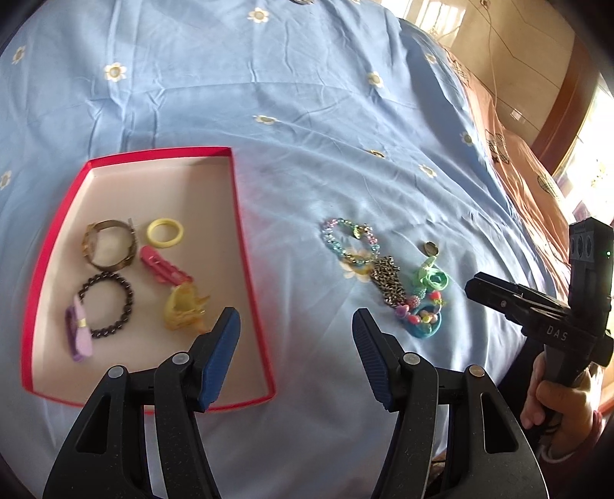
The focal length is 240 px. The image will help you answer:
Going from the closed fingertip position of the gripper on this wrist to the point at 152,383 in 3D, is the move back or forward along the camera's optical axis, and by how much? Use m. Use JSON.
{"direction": "back", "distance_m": 0.067}

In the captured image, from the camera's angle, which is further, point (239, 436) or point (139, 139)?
point (139, 139)

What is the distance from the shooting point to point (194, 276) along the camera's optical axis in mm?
192

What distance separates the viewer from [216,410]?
0.114 m

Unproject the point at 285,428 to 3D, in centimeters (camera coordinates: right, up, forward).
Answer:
(-0.7, -12.4, 13.2)

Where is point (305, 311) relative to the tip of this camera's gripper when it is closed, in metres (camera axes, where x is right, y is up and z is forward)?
(0.008, -0.014, 0.062)

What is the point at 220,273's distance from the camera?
0.655 ft

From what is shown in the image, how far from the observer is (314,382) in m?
0.156

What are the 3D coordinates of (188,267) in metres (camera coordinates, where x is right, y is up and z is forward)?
(-0.096, -0.014, 0.195)

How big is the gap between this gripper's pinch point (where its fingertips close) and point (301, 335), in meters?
0.057

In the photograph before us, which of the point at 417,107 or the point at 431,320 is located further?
the point at 417,107

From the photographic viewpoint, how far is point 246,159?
30.3cm

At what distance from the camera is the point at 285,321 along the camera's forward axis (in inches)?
7.25

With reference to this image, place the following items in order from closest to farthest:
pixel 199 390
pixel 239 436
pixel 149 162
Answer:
pixel 199 390, pixel 239 436, pixel 149 162

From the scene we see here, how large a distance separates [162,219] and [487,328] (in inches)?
14.96

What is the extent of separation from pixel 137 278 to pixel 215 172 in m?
0.166

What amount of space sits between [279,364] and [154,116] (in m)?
0.443

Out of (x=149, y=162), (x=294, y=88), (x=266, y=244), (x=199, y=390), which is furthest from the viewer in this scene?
(x=294, y=88)

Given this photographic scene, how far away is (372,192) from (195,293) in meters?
0.260

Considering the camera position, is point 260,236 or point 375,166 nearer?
point 260,236

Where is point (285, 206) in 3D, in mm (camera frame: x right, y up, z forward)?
(-12, 52, 266)

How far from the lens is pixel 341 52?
417mm

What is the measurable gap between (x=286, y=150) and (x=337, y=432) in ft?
1.096

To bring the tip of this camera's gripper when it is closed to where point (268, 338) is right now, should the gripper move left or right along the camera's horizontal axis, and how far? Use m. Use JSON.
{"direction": "left", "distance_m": 0.021}

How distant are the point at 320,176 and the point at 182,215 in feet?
0.604

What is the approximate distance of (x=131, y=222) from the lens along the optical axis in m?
0.198

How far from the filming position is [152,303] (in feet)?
0.546
